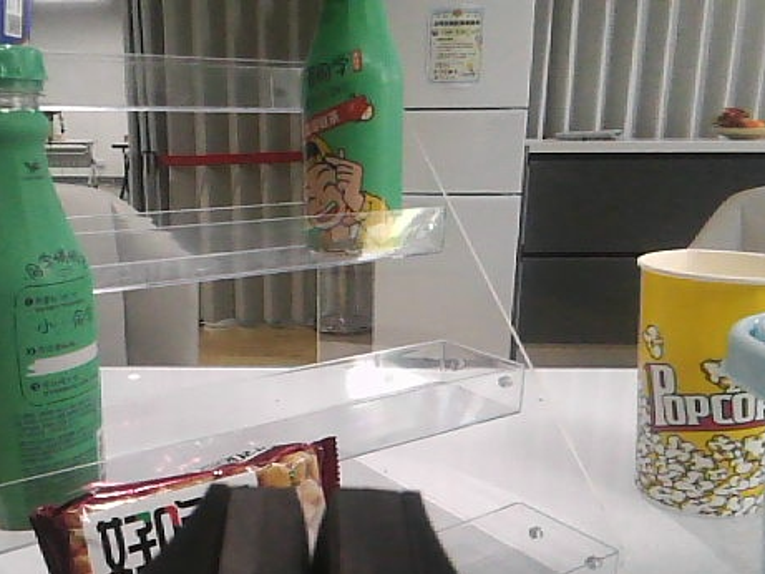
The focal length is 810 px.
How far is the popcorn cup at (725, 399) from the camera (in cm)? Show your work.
Actual span ≈ 19.4 cm
Edges: (719, 514), (734, 252)
Apparent span = √((734 − 719)² + (514 − 252)²) = 262 px
Depth = focal length × actual span / apparent span = 810 × 19.4 / 262 = 60.0 cm
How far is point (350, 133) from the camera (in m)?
0.501
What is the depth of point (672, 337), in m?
0.567
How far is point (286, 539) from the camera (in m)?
0.102
